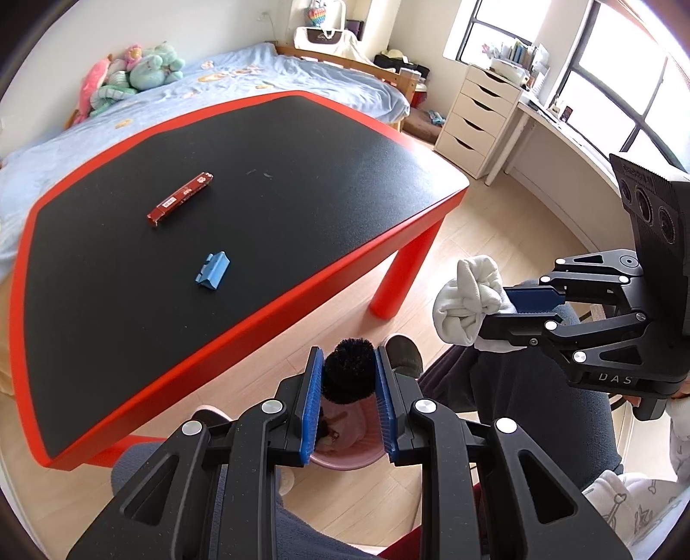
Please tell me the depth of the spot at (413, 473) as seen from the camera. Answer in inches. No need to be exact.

21 in

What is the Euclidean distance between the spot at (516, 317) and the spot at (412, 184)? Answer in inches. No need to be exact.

11 in

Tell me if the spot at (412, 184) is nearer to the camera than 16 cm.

No

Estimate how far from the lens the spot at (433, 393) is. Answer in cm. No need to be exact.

39 cm

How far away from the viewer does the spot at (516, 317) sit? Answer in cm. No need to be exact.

13 cm

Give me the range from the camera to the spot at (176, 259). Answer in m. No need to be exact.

0.22 m

